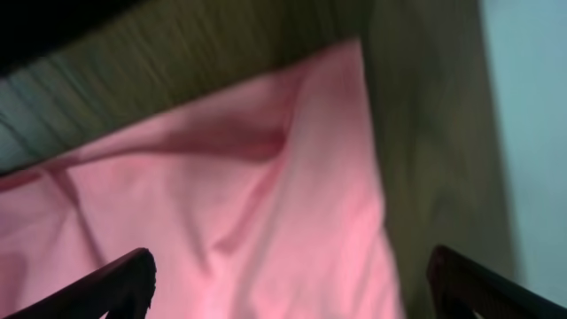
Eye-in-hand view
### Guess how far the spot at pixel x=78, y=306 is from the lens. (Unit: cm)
about 6.3cm

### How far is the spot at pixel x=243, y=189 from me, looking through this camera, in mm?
about 175mm

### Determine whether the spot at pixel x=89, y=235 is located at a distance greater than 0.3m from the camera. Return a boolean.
false

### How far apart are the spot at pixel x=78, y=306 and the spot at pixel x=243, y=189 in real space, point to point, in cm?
about 11.5cm

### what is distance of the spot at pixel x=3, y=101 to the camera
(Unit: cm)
about 11.8cm

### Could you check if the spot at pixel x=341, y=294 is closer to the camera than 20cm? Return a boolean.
false

